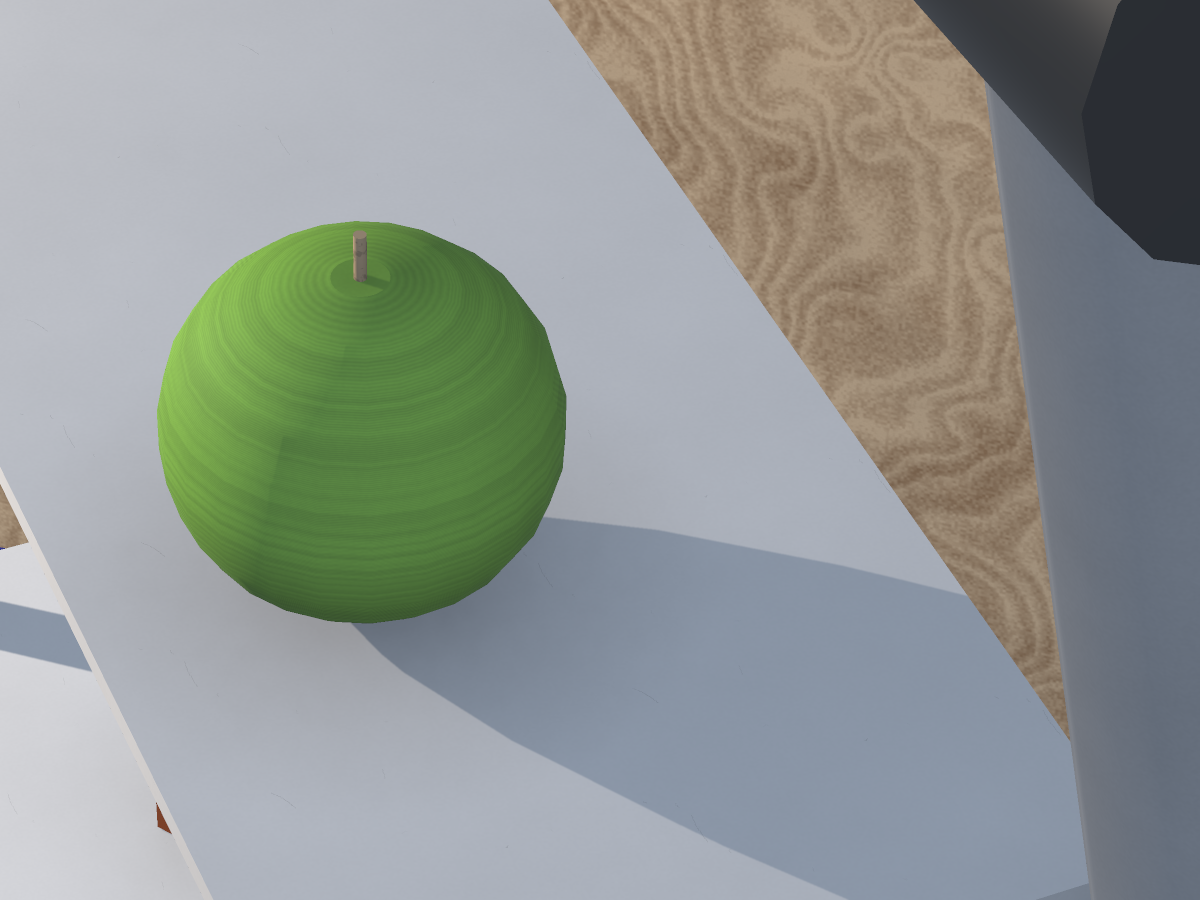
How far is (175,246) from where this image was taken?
3.119 ft

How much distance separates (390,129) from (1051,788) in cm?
23.4

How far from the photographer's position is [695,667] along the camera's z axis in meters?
0.86

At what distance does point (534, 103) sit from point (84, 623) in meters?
0.19

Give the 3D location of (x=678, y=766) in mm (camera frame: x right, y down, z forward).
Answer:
(15, 59, 841)

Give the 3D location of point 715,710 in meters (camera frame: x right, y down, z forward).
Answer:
(0.022, 0.049, 0.852)

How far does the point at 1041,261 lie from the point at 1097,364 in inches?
0.68

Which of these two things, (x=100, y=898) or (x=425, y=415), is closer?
(x=425, y=415)

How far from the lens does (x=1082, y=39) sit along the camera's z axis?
0.55m

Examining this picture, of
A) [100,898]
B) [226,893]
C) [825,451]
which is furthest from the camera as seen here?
[100,898]

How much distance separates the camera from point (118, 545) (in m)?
0.88

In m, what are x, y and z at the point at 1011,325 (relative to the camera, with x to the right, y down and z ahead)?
(0.150, -0.045, 1.655)

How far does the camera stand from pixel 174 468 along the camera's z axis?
0.84 m

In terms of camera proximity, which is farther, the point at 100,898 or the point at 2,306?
the point at 100,898

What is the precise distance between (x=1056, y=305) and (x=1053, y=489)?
0.04m

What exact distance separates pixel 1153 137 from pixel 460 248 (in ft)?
1.00

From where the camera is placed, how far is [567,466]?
35.51 inches

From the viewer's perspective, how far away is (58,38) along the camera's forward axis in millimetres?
1004

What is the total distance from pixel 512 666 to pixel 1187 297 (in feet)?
0.90

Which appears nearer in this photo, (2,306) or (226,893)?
(226,893)

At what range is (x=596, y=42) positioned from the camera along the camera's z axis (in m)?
1.63

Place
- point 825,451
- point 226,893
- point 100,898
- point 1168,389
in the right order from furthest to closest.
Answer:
point 100,898, point 825,451, point 226,893, point 1168,389

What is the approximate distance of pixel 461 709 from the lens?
0.85 meters
